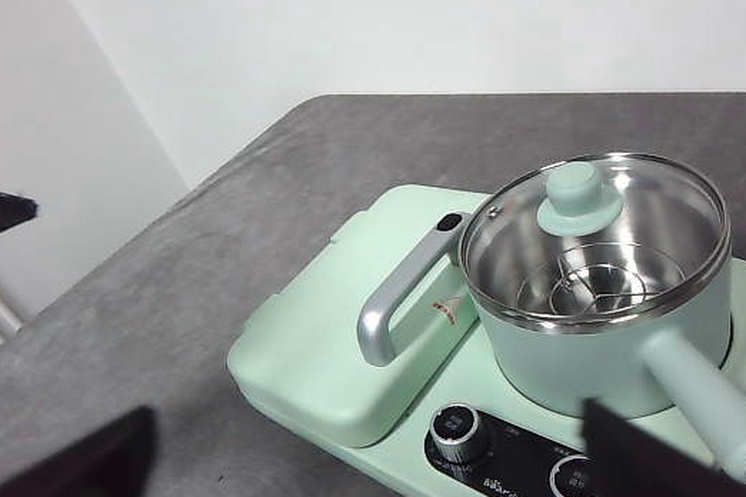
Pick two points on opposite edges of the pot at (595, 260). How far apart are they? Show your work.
Real size ≈ 17.5 cm
Edges: (567, 413), (649, 156)
Size in pixels = √((649 - 567)² + (413 - 156)²) = 270 px
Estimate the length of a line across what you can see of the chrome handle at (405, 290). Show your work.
Real size ≈ 13.0 cm
Edges: (363, 354), (458, 213)
Size in pixels = √((458 - 363)² + (354 - 213)²) = 170 px
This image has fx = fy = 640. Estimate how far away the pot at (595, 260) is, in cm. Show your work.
Distance = focal length · real size / size in pixels = 640 · 17.5 / 270 = 41.5 cm
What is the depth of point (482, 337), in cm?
48.3
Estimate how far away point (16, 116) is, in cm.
145.3
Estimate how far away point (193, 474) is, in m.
0.560
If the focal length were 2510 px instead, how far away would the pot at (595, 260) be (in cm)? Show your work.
Distance = focal length · real size / size in pixels = 2510 · 17.5 / 270 = 162.7 cm
